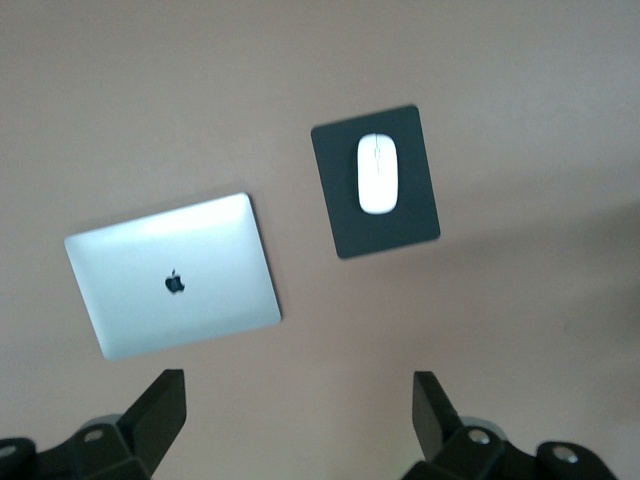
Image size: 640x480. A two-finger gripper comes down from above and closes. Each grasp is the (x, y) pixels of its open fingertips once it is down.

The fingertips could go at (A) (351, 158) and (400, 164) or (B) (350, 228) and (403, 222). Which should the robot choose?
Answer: A

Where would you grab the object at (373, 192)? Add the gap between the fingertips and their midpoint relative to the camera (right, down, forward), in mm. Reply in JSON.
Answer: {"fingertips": [[350, 174], [402, 173]], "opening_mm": 77, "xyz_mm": [80, -106, 584]}

